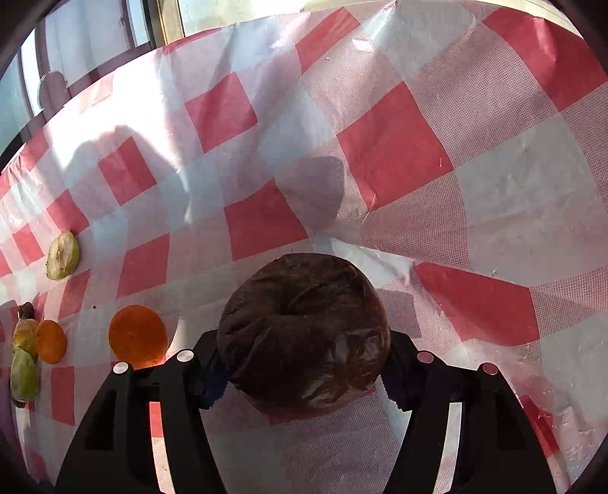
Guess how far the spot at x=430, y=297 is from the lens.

12.1cm.

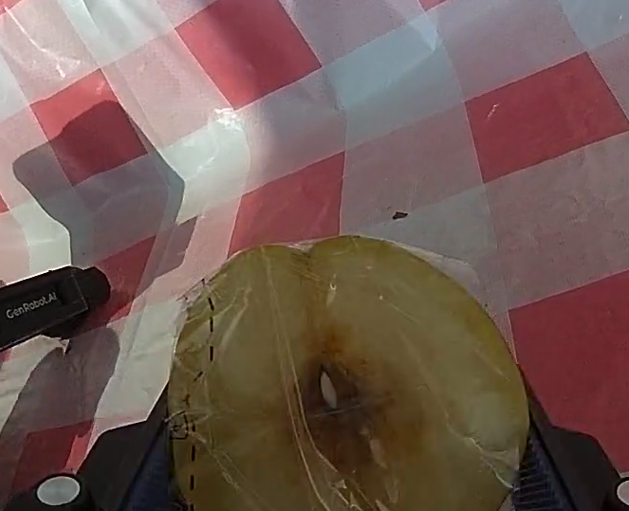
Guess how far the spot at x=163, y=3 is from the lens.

26.5cm.

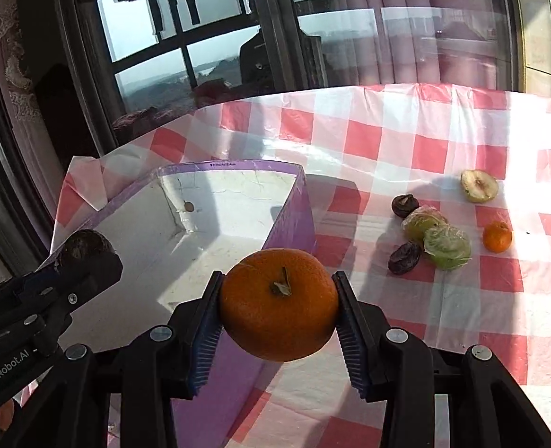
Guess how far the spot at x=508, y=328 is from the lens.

20.7cm.

